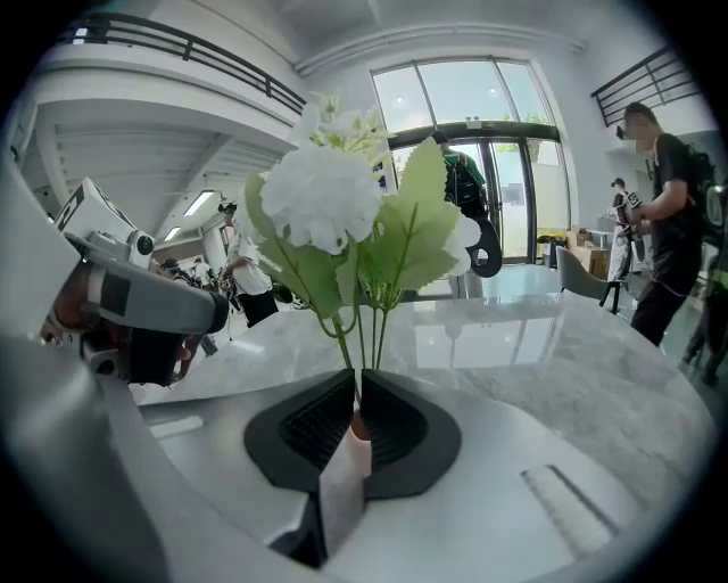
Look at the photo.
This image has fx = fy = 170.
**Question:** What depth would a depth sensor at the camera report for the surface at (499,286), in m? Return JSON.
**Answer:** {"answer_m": 2.15}

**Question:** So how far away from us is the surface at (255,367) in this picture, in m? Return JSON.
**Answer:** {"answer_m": 0.36}

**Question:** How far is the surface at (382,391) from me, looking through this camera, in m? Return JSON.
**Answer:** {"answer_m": 0.08}

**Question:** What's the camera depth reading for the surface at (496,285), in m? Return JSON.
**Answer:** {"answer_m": 2.20}

